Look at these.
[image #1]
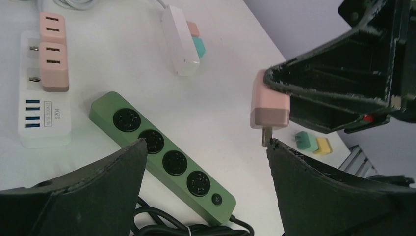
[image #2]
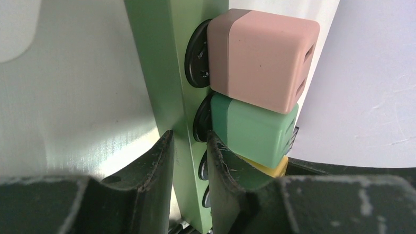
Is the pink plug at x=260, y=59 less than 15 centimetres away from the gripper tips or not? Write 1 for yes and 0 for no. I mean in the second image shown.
1
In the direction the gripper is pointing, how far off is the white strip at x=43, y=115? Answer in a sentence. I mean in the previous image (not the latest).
Looking down the gripper's axis, the fingertips are behind the white strip at x=43, y=115 by 7.6 centimetres.
